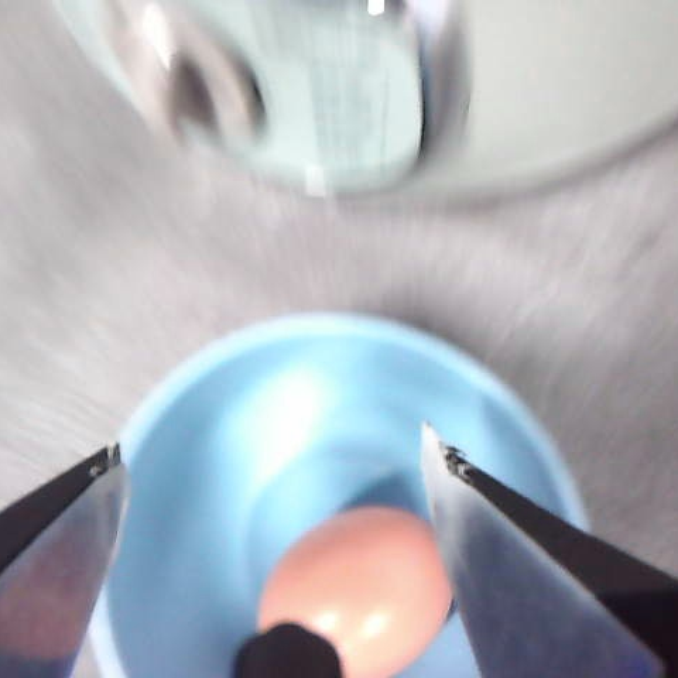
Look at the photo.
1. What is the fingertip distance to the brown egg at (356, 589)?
About 0.051 metres.
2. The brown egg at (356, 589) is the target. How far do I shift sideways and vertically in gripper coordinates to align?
Right by 0.020 metres / down by 0.046 metres.
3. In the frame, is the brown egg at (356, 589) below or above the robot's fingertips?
Below.
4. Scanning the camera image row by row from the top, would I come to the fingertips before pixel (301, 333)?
No.
